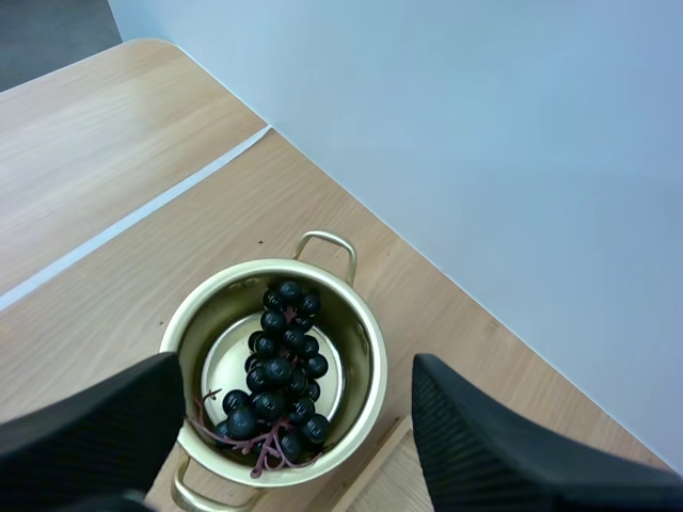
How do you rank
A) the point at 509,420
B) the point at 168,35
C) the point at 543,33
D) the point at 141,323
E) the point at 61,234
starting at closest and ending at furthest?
the point at 509,420 < the point at 543,33 < the point at 141,323 < the point at 61,234 < the point at 168,35

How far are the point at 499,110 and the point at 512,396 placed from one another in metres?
0.269

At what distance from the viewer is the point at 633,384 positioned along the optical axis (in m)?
0.362

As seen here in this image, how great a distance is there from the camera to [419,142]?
1.158 feet

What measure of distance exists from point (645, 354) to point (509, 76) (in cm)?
24.7

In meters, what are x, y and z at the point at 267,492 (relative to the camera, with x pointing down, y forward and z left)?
(0.184, 0.326, 0.061)

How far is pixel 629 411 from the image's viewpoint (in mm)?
386

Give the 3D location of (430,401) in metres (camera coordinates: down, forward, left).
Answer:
(0.034, 0.097, -0.020)

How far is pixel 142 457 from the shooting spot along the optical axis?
9.5cm

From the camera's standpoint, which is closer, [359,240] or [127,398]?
[127,398]

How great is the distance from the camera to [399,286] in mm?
435

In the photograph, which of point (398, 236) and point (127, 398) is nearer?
point (127, 398)

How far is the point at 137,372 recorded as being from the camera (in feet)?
0.317

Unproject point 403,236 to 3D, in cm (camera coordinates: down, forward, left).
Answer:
(-2.5, 45.9, -6.5)

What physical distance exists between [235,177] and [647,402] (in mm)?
455

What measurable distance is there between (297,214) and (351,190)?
69 millimetres

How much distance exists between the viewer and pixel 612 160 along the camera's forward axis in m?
0.253

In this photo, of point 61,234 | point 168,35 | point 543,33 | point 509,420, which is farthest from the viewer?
point 168,35

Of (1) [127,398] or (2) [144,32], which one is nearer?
(1) [127,398]

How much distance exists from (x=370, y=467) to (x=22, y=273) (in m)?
0.347

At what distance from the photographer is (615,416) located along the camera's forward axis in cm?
40.6

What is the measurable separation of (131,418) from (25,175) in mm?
438

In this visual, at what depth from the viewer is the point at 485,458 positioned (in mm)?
68
